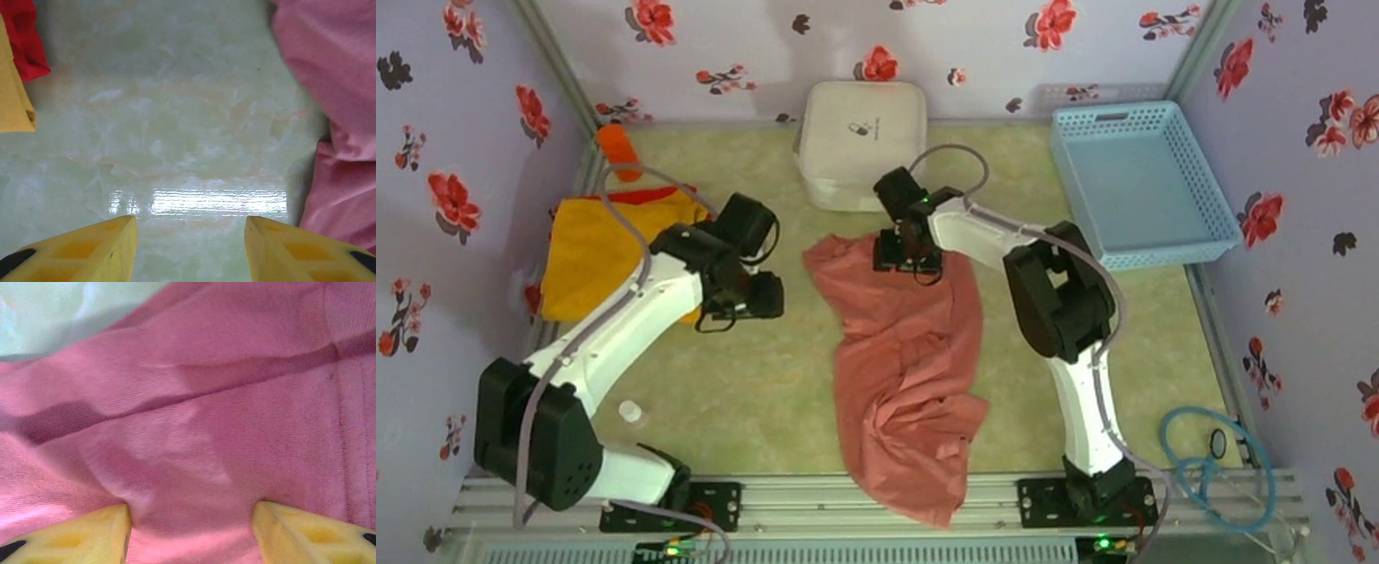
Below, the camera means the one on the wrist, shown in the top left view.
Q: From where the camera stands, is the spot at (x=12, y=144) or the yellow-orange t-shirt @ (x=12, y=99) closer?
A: yellow-orange t-shirt @ (x=12, y=99)
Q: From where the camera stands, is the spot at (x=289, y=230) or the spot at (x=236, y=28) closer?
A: spot at (x=289, y=230)
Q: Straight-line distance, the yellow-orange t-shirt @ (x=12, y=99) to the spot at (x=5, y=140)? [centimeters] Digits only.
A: 6.4
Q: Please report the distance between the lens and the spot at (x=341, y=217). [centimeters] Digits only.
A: 23.0
